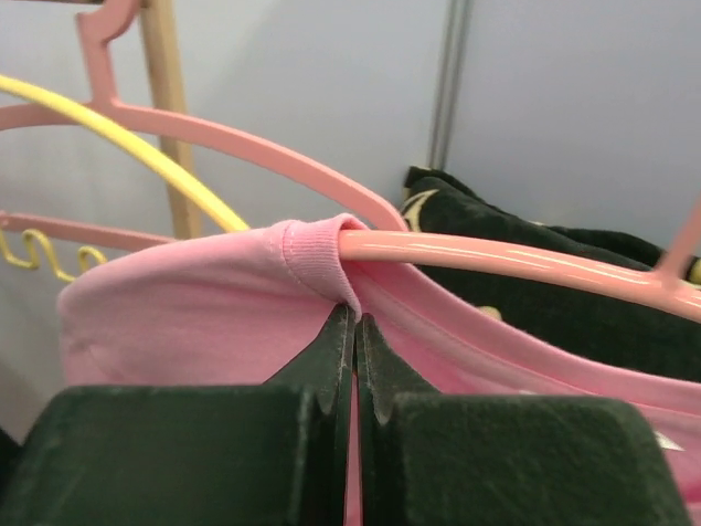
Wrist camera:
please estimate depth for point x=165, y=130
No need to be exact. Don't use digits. Two hundred eighty millimetres.
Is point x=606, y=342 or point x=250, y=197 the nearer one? Point x=606, y=342.
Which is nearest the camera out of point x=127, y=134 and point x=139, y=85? Point x=127, y=134.
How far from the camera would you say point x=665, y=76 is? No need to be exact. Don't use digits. Five hundred thirty millimetres.
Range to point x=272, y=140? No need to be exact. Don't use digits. Five hundred ninety-one millimetres.
